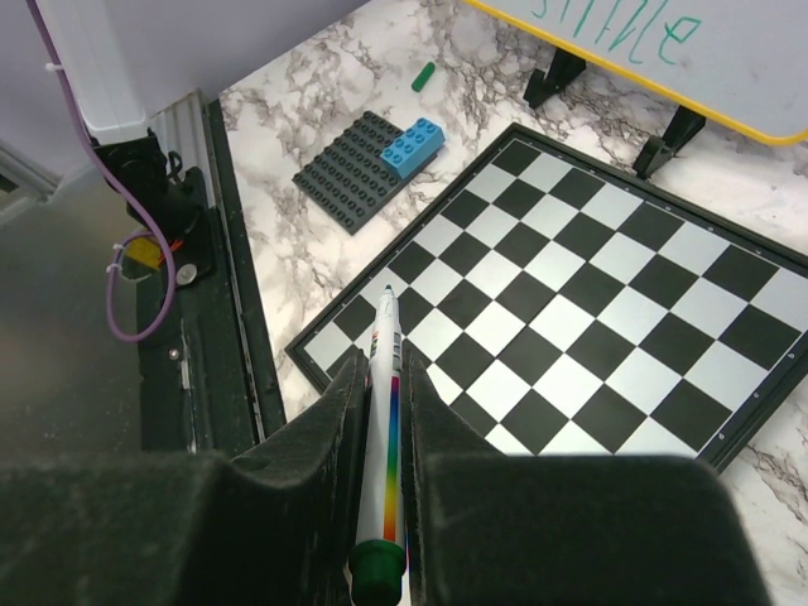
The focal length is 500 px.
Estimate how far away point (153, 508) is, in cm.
3.5
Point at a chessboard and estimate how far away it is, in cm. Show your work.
Pixel: (590, 314)
Edge pixels: (393, 245), (767, 416)
Apparent size = √((767 - 393)² + (416 - 245)²) = 411 px
Actual size ≈ 31.6 cm
Depth = focal length · actual size / apparent size = 500 · 31.6 / 411 = 38.4 cm
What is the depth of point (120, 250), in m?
0.656
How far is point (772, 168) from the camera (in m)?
0.399
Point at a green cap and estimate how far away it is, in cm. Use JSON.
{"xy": [376, 562], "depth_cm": 8.7}
